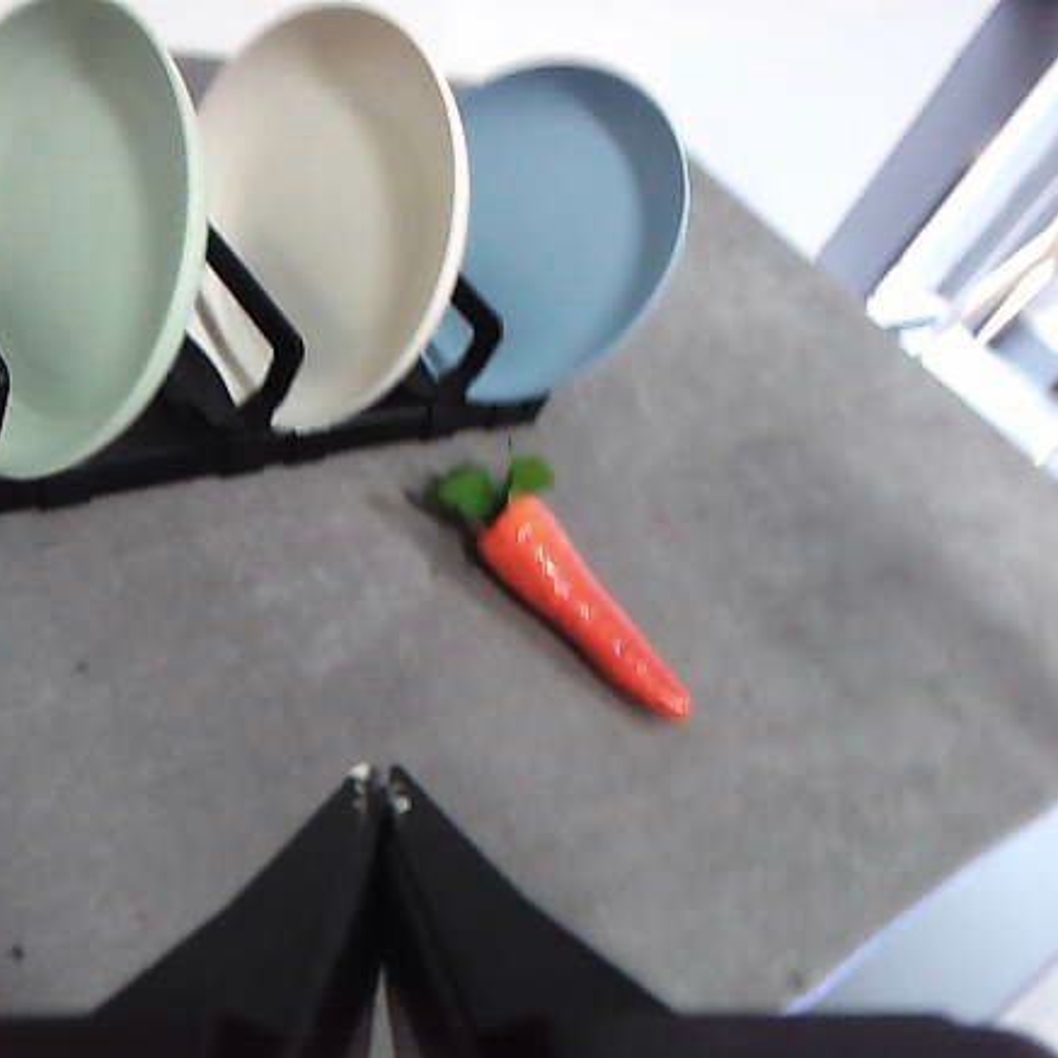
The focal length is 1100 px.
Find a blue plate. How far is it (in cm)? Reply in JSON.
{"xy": [579, 175], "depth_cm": 62.1}
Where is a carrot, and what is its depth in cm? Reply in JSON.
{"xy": [524, 545], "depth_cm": 54.1}
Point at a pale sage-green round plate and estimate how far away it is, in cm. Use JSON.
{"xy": [56, 187], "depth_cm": 49.0}
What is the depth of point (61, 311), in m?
0.49
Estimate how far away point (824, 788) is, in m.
0.56
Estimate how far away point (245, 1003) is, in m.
0.08
